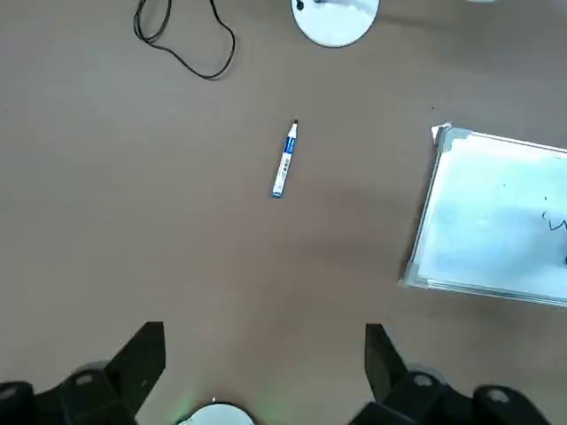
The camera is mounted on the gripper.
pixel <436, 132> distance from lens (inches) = 24
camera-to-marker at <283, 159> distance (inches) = 23
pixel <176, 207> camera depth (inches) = 24
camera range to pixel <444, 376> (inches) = 28
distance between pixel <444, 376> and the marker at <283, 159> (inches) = 22
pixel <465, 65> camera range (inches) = 23
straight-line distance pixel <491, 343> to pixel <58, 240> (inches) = 34
